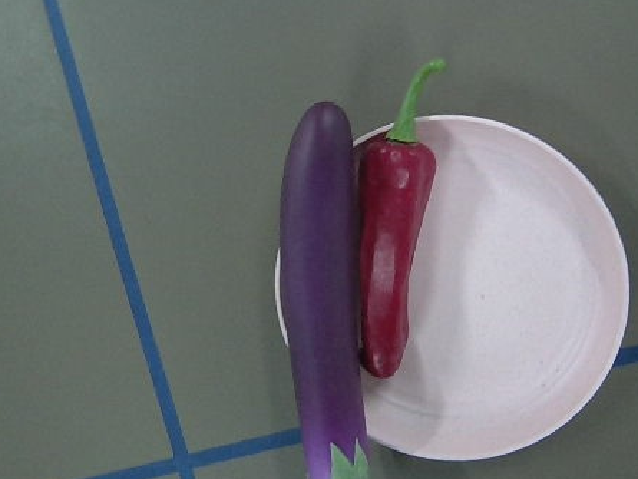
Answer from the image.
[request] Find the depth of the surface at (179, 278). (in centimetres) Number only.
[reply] 44.3
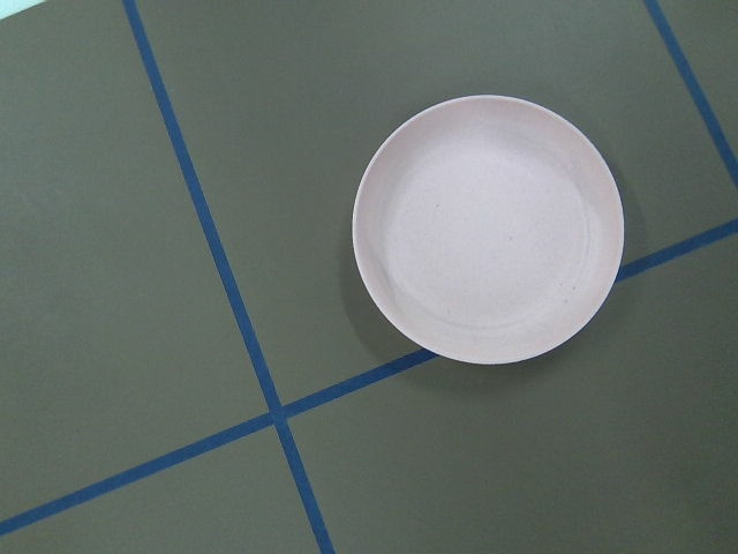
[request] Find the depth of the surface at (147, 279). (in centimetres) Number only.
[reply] 43.3
